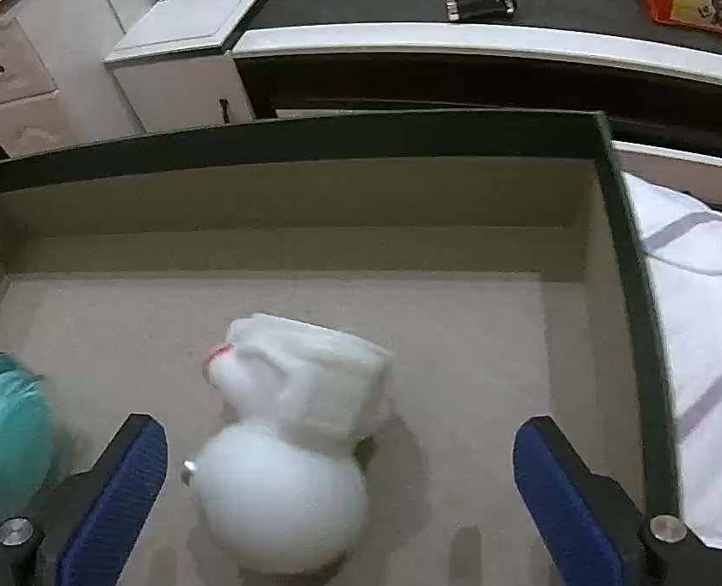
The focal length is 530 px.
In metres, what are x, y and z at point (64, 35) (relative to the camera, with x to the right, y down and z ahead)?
(-0.580, -0.508, 0.837)

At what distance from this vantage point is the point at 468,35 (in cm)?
81.8

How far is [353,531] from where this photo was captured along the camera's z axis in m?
0.13

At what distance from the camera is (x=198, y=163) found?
193 millimetres

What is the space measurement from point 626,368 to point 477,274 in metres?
0.07

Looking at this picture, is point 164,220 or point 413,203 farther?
point 164,220

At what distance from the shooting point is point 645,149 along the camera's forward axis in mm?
823

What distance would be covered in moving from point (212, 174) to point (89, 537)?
15.1cm

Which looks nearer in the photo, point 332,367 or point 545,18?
point 332,367

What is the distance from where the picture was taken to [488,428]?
0.525ft

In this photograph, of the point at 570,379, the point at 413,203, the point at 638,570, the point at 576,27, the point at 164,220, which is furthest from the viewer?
the point at 576,27

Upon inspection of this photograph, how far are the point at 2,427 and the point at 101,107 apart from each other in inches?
41.47

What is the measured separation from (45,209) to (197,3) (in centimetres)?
101.2

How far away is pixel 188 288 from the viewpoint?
208 millimetres

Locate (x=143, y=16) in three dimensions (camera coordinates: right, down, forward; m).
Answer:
(-0.501, -0.645, 1.041)

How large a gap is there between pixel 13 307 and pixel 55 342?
0.140 feet

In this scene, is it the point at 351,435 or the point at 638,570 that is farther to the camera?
the point at 351,435

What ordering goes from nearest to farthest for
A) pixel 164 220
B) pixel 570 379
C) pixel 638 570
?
pixel 638 570 < pixel 570 379 < pixel 164 220

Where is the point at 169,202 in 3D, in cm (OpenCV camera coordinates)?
(-8.0, -3.8, 20.9)

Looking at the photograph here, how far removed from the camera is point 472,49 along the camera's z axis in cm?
80.6

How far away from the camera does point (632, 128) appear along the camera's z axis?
813mm

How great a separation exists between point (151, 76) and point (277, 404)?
1066 millimetres

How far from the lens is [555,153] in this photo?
16.7cm
